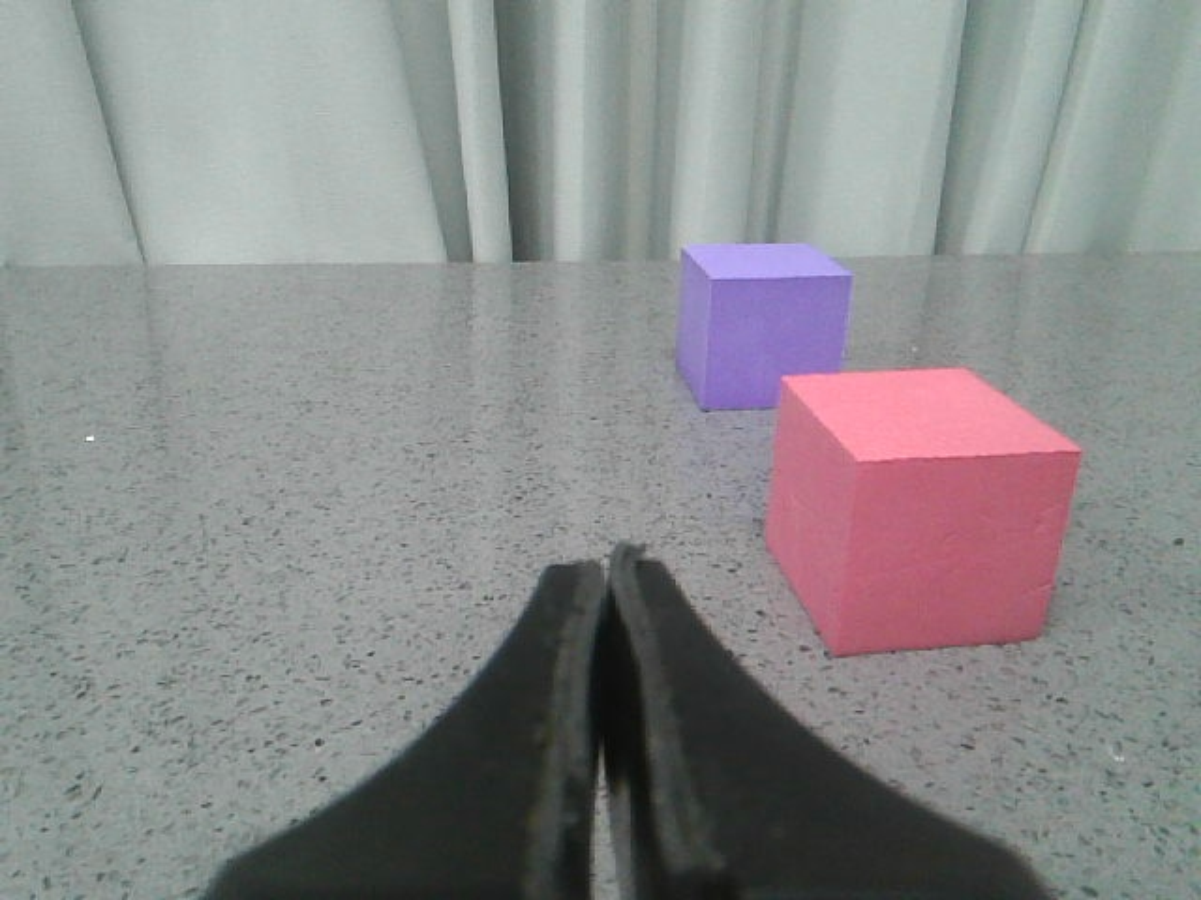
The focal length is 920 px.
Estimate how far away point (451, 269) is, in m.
0.617
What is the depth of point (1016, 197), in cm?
67.0
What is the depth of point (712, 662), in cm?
9.0
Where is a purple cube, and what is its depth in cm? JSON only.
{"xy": [759, 323], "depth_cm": 38.7}
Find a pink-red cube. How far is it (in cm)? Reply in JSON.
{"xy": [922, 505], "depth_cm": 23.2}
